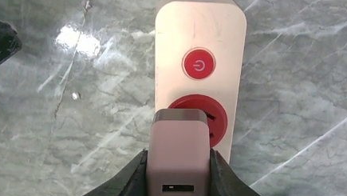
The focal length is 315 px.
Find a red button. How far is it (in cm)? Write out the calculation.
Position in the image: (199, 64)
Opposite edges: (182, 64), (214, 64)
Apparent span = 214 - 182 = 32 px
Physical span ≈ 1.6 cm
Depth = focal length · physical span / apparent span = 315 · 1.6 / 32 = 15.8 cm
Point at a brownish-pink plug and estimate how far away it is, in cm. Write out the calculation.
Position in the image: (178, 146)
Opposite edges: (147, 170), (208, 171)
Apparent span = √((208 - 147)² + (171 - 170)²) = 61 px
Physical span ≈ 2.4 cm
Depth = focal length · physical span / apparent span = 315 · 2.4 / 61 = 12.4 cm
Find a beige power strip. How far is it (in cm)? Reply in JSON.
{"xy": [200, 26], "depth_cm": 15.4}
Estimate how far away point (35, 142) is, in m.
0.21
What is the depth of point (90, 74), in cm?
19.2
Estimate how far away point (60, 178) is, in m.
0.23
